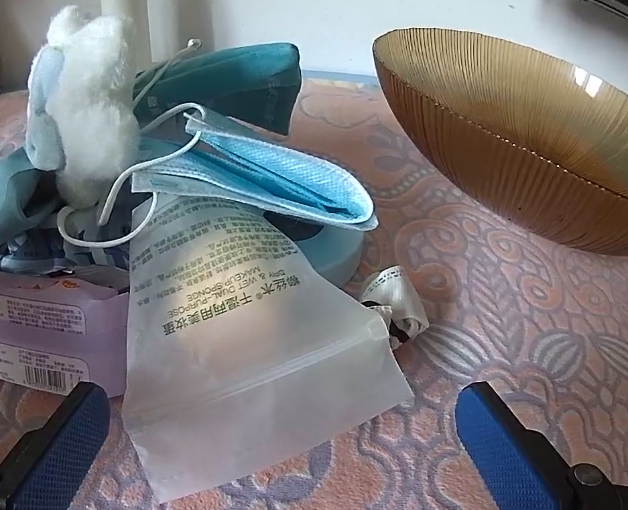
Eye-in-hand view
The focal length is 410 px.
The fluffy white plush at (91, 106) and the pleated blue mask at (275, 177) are 70mm apart.
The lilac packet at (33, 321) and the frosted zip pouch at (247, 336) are 81mm apart.
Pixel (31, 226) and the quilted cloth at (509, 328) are 208mm apart.
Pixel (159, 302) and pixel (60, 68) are 93mm apart.
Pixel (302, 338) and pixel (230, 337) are 21mm apart.
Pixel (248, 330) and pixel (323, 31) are 398mm apart.
